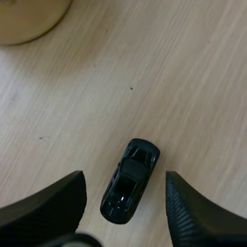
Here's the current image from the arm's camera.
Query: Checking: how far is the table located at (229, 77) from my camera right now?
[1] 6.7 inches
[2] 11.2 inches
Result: [1]
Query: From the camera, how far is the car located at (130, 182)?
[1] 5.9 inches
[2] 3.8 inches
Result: [1]
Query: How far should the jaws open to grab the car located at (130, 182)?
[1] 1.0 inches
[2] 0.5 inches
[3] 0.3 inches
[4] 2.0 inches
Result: [1]
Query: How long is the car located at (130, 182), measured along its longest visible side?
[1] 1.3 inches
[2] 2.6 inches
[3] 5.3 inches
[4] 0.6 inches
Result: [2]
